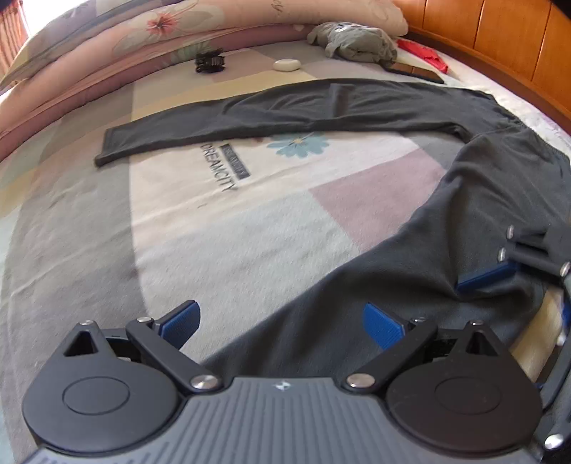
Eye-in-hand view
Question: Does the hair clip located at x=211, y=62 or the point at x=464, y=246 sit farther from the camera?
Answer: The hair clip located at x=211, y=62

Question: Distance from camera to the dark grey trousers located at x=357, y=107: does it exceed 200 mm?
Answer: Yep

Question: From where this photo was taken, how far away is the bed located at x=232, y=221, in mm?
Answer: About 233 mm

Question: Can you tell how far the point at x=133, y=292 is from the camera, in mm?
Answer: About 191 mm

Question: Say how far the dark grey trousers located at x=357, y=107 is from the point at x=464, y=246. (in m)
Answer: About 0.268 m

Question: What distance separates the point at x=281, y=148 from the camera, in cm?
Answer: About 30.3 cm

